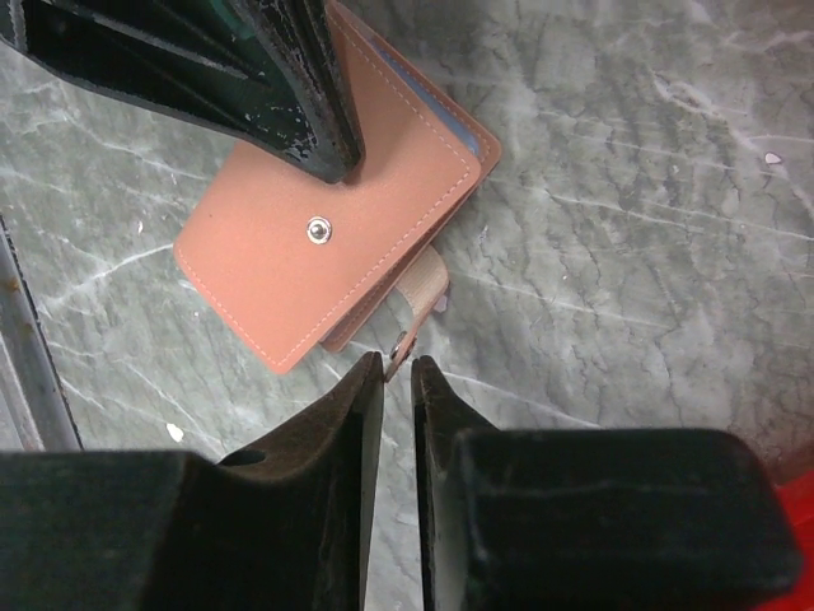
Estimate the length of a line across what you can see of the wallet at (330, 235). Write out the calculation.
Physical size ≈ 11.0 cm
Opposite edges: (256, 351), (431, 82)
Size in pixels = √((431 - 256)² + (351 - 82)²) = 321 px
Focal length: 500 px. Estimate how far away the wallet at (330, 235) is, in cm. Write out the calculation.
Depth = focal length × physical size / size in pixels = 500 × 11.0 / 321 = 17.1 cm
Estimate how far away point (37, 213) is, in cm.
24.3
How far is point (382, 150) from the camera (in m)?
0.15
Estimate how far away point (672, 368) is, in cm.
16.4
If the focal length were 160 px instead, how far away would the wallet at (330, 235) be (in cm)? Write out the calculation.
Depth = focal length × physical size / size in pixels = 160 × 11.0 / 321 = 5.5 cm
